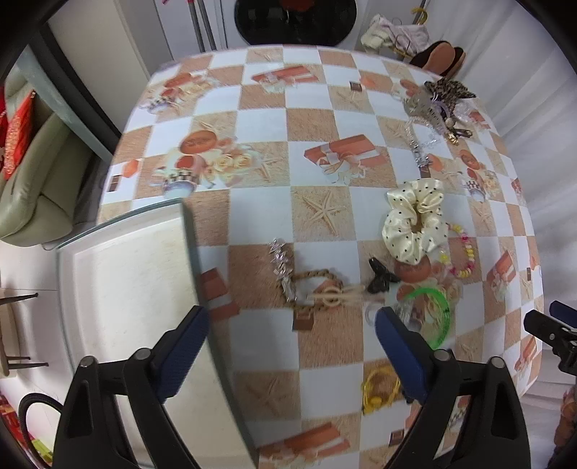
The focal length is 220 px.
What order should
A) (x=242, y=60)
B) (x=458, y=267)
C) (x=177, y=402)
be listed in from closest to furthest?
(x=177, y=402), (x=458, y=267), (x=242, y=60)

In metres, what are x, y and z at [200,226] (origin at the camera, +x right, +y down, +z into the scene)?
(-0.097, -0.022, 0.225)

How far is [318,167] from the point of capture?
0.246 metres

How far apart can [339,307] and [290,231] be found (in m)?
0.091

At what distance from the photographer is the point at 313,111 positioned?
0.266 metres

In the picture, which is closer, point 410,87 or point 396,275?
point 396,275

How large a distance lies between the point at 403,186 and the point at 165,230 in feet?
0.875

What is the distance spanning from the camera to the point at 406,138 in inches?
10.53

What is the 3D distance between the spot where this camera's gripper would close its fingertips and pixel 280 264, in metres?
0.091

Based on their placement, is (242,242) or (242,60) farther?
(242,60)

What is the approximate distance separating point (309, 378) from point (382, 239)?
0.543 feet

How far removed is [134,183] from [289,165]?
0.671 ft

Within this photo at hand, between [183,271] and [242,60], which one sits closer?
[183,271]

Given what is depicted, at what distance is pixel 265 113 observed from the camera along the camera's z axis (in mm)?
261

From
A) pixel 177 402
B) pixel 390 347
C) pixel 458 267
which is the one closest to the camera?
pixel 390 347

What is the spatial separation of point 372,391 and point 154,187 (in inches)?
13.70

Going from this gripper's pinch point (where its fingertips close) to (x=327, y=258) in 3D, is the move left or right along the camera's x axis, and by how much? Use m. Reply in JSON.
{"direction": "right", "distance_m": 0.038}

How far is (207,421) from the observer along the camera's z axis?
172 millimetres

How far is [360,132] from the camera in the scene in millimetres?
263

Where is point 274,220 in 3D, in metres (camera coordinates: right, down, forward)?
(-0.017, -0.027, 0.229)

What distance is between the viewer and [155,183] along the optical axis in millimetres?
233

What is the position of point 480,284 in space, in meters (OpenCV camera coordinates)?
(0.267, 0.053, 0.225)

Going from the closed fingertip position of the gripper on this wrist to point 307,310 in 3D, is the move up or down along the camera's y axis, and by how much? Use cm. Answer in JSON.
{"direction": "down", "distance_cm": 2.6}

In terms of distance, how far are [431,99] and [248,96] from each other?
31.9cm

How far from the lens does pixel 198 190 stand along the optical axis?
0.766ft

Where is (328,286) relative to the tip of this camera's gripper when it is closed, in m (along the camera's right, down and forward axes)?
(0.037, 0.005, 0.086)

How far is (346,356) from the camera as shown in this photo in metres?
0.201
